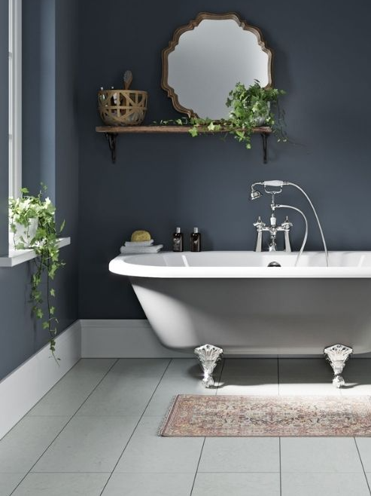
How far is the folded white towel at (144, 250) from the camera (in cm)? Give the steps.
Endpoints: (120, 250), (161, 249)
Actual span ≈ 23.1 cm
Span in pixels = √((161 − 120)² + (250 − 249)²) = 41 px
Focal length ≈ 730 px
Distance = focal length × actual span ÷ span in pixels = 730 × 23.1 ÷ 41 = 411.3 cm
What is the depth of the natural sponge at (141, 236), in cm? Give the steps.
Endpoints: (130, 237), (151, 237)
Actual span ≈ 11.8 cm
Span in pixels = 151 − 130 = 21 px
Distance = focal length × actual span ÷ span in pixels = 730 × 11.8 ÷ 21 = 410.2 cm
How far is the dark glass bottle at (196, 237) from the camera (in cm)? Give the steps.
Endpoints: (195, 227), (196, 251)
Actual span ≈ 14.3 cm
Span in pixels = √((196 − 195)² + (251 − 227)²) = 24 px
Distance = focal length × actual span ÷ span in pixels = 730 × 14.3 ÷ 24 = 435.0 cm
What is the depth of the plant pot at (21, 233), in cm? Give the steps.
Endpoints: (29, 218), (29, 247)
Actual span ≈ 13.0 cm
Span in pixels = 247 − 218 = 29 px
Distance = focal length × actual span ÷ span in pixels = 730 × 13.0 ÷ 29 = 327.2 cm
